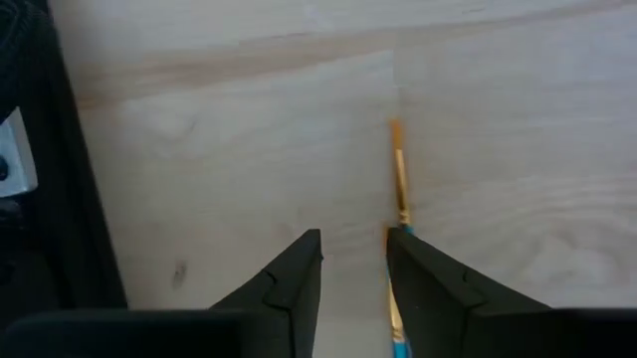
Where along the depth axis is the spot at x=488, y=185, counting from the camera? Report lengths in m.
0.108m.
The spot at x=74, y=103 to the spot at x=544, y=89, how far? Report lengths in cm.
16.2cm.
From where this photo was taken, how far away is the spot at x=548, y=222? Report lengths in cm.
10.7cm.
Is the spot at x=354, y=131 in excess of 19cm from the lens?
Nope.
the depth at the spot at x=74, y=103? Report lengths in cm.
11.8cm.
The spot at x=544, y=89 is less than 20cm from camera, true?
Yep.
